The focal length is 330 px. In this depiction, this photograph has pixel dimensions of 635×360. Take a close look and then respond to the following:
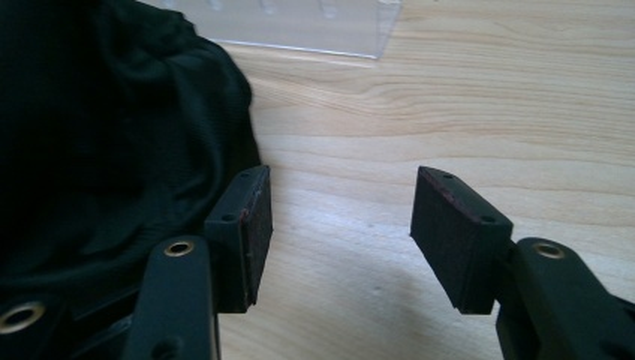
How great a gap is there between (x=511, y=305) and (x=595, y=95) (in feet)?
0.502

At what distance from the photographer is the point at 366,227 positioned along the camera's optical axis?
0.467 feet

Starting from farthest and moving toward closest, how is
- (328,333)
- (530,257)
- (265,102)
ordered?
1. (265,102)
2. (328,333)
3. (530,257)

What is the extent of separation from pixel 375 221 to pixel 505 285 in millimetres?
74

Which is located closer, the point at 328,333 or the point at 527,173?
the point at 328,333

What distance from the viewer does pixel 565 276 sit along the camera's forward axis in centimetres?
6.0

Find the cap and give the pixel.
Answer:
(105, 135)

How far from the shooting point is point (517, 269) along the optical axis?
2.63 inches

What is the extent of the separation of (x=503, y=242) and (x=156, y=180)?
0.388 ft

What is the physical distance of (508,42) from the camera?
0.626 feet

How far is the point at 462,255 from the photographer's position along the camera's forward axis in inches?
3.05

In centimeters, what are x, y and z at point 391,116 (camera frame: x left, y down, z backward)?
(-4.0, -3.4, -17.3)

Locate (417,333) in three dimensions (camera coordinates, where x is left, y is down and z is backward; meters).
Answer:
(-0.036, 0.056, -0.118)

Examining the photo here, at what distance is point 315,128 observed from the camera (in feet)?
0.580

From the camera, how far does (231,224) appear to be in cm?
6.9

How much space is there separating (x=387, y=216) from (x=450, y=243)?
61mm

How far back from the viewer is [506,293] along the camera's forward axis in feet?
0.231

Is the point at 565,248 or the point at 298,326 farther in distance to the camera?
the point at 298,326
